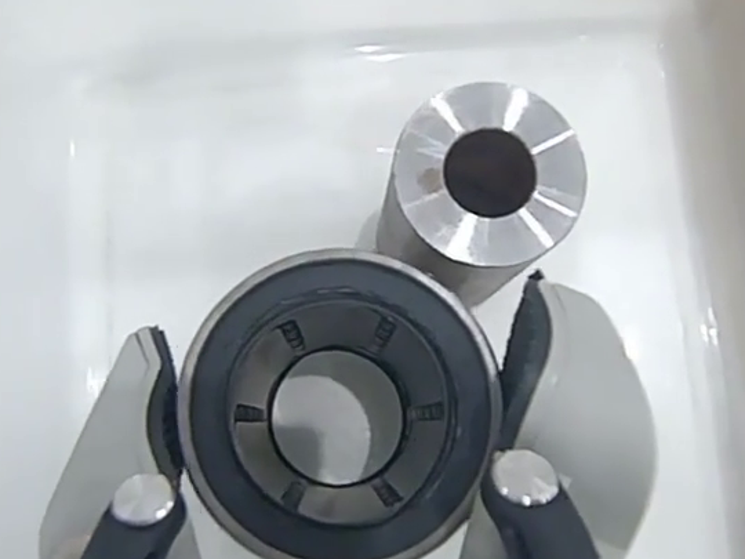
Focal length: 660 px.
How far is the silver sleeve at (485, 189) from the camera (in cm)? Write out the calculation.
Physical span ≈ 3.8 cm
Opposite edges: (398, 138), (565, 236)
Apparent span = sqrt((565 - 398)^2 + (236 - 138)^2) = 194 px
Distance from the camera = focal length * physical span / apparent span = 660 * 3.8 / 194 = 12.9 cm
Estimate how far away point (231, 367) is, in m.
0.107
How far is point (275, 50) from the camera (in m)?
0.183
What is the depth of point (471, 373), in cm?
10.7
